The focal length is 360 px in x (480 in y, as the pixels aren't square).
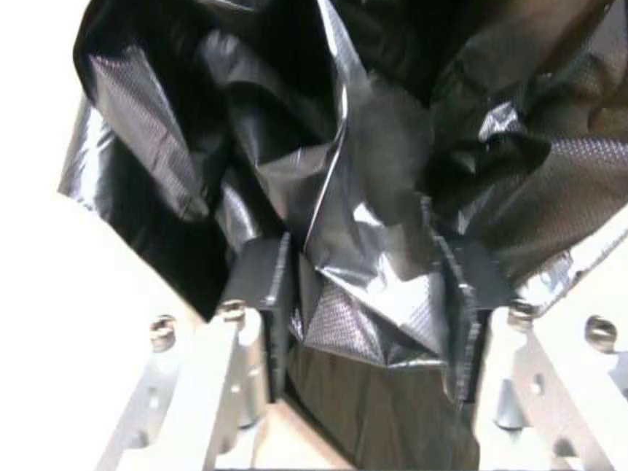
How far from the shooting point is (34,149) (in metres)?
0.197

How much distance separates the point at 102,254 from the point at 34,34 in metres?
0.098

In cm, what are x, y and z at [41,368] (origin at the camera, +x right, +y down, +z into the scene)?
(-14.6, 5.3, 19.4)

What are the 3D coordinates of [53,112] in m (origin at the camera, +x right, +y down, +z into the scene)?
(-0.145, -0.051, 0.201)

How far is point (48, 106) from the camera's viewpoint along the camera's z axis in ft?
0.657

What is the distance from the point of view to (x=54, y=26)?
20.3 cm

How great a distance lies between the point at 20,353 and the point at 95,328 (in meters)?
0.035

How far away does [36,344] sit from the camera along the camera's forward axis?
0.633 ft

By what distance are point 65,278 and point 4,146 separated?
6.0cm

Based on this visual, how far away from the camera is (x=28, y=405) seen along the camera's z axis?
0.625 ft

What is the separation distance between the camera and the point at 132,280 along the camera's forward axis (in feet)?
0.684

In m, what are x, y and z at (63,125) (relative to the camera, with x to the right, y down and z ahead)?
(-0.140, -0.046, 0.202)

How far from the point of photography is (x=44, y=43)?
20.1 cm

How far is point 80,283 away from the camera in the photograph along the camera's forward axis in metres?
0.201

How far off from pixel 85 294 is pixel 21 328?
0.031 metres

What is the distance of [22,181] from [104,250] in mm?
48

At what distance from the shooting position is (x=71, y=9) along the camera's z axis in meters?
0.207

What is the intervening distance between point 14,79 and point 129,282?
101 mm
